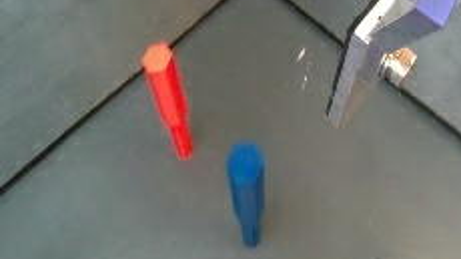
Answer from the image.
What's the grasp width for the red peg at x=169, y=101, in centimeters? 2.2 cm
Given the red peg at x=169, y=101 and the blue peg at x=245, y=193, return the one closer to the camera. the blue peg
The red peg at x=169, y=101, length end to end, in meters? 0.103 m
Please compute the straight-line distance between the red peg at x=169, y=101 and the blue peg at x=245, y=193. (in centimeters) 9.3 cm
